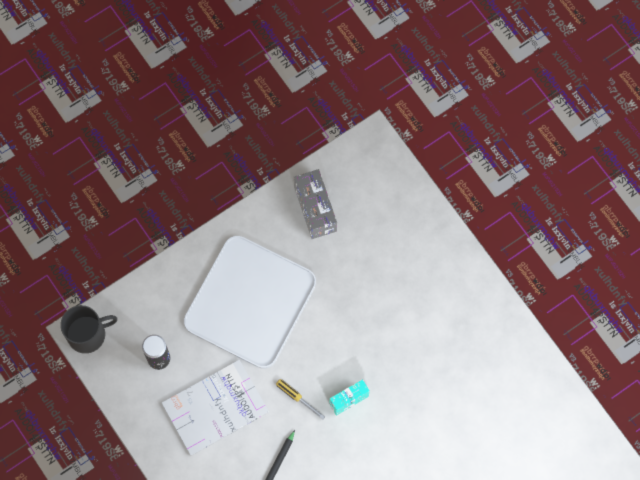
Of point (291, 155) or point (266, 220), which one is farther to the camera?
point (291, 155)

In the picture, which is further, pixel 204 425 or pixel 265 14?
pixel 265 14

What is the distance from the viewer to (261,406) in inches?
148.70

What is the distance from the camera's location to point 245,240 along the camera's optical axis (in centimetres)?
389.2

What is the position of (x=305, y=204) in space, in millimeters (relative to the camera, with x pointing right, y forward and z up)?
(-33, 3842, 81)

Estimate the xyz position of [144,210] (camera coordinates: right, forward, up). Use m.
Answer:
(-0.491, 4.693, 0.083)

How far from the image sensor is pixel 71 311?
12.339 feet

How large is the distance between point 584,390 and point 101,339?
1.101 metres

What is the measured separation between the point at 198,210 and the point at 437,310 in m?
1.067

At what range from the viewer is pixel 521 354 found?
12.550ft

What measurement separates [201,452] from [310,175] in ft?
2.227

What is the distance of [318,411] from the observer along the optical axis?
12.376 feet

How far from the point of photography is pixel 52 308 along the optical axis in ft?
15.132

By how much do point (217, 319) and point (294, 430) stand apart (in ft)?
1.026

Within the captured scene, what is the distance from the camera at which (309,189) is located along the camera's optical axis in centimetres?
385.3

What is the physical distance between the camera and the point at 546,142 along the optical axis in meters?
4.757

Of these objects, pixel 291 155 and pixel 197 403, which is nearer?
pixel 197 403

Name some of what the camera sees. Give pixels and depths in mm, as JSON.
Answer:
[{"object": "tray", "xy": [250, 302], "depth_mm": 3853}, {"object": "screwdriver", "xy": [296, 396], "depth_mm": 3775}]
